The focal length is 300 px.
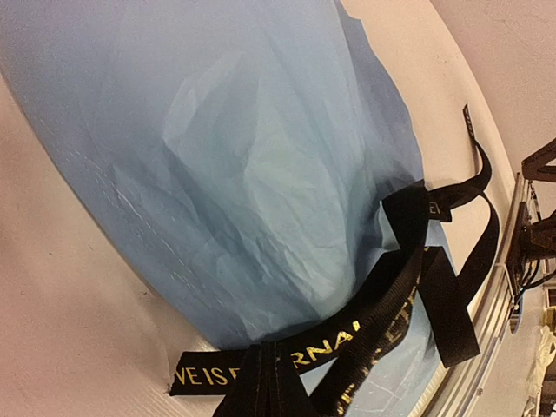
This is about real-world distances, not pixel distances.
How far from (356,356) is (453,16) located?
62.3cm

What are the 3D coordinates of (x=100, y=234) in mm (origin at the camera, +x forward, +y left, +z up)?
(124, 81, -15)

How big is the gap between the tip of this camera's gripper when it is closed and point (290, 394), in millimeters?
32

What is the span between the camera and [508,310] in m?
0.338

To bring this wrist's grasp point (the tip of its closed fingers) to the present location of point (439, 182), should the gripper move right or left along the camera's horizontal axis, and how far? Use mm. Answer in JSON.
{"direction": "right", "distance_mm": 178}

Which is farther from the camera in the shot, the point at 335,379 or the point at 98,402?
the point at 98,402

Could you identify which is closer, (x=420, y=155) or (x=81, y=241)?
(x=81, y=241)

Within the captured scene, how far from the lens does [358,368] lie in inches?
3.22

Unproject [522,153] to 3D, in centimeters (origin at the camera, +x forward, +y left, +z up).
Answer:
(45.8, -52.8, 10.4)

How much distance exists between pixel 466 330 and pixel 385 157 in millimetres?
119

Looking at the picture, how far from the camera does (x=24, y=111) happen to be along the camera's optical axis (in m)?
0.107

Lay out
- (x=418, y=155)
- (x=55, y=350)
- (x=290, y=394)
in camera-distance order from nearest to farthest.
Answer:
(x=290, y=394) → (x=55, y=350) → (x=418, y=155)

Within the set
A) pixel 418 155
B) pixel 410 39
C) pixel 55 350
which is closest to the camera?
pixel 55 350

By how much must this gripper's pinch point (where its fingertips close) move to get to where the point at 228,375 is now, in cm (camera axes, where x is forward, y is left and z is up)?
(1.1, 1.7, -1.7)

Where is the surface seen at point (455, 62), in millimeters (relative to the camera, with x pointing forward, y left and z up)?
(395, -314, 237)

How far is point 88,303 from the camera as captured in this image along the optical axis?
0.376 feet

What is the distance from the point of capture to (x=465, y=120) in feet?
1.171

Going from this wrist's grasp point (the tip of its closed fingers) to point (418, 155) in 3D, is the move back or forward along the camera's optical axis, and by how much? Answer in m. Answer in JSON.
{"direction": "forward", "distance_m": 0.113}

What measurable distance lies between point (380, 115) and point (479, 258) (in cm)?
15.4

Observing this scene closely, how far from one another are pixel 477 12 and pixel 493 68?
113 millimetres

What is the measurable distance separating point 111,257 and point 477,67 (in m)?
0.648

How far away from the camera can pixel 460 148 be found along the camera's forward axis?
0.328 meters

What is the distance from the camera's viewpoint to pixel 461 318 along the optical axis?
13.9 centimetres

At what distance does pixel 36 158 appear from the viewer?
0.365ft

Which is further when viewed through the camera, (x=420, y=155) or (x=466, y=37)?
(x=466, y=37)

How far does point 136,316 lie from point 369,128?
16.9 centimetres

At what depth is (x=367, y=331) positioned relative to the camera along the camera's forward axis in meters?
0.091
